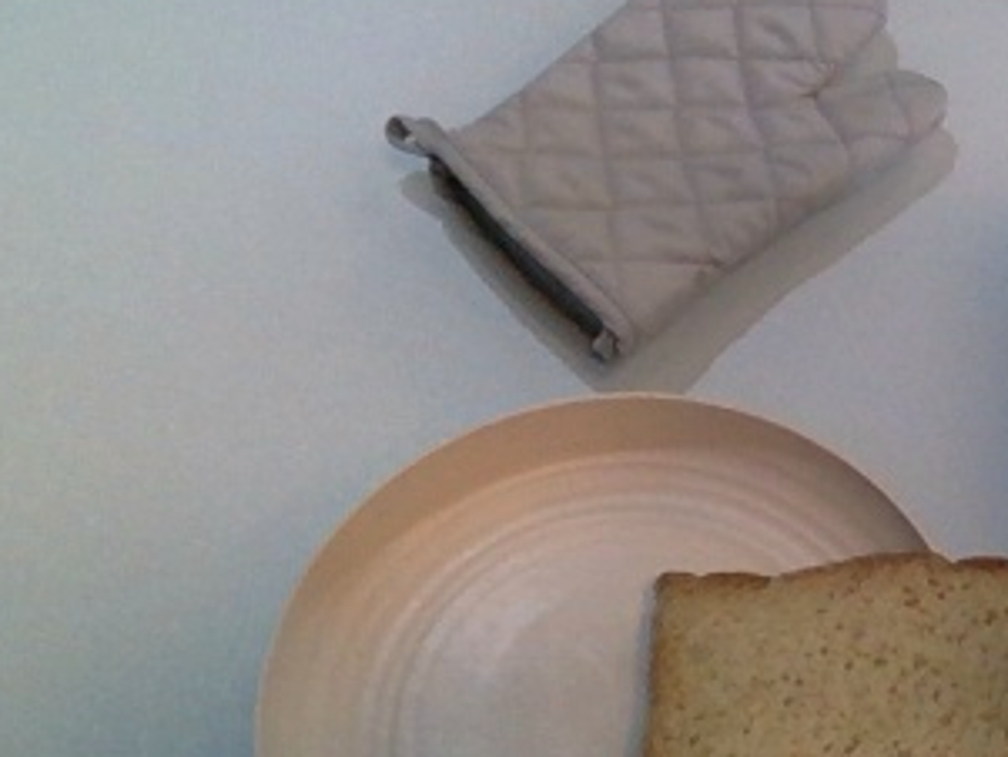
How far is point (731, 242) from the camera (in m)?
0.553
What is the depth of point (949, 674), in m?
0.393
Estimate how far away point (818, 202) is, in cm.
57.3
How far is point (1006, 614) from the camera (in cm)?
40.2
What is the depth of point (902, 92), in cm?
61.6
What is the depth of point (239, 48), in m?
0.731
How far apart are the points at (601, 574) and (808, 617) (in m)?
0.084
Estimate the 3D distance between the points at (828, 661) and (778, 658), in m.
0.016
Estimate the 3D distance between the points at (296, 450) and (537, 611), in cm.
13.6
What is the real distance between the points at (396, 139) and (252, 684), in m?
0.302
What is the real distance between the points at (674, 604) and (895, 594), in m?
0.073
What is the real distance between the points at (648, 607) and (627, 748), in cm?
5.3
